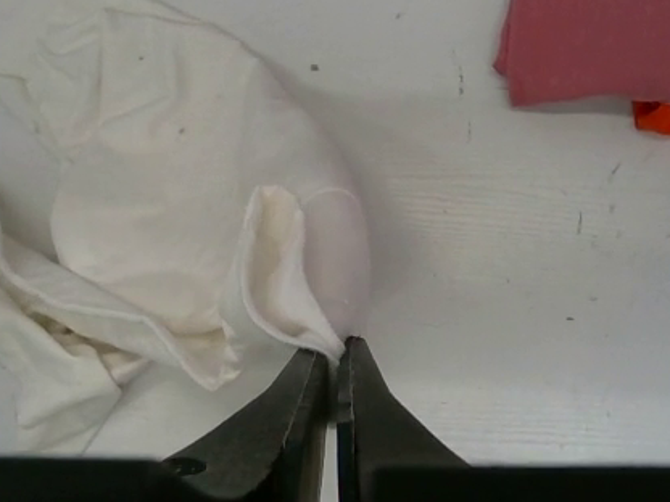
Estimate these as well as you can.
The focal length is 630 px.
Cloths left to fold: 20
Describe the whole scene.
A dark two-fingered gripper reaches in from the bottom and holds the edge of a crumpled cream-white cloth. The cloth lies on a white, scuffed surface. A folded reddish-pink fabric item sits in the upper right corner, with a bit of bright orange-red material beside it.

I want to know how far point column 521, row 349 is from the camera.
about 0.452 m

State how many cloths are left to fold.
There are 20 cloths left to fold.

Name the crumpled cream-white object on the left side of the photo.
A piece of cloth

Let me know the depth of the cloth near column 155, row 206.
about 0.472 m

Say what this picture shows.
The picture shows a robot gripper pinching a cream-white cloth on a white surface, with a reddish-pink fabric item in the corner.

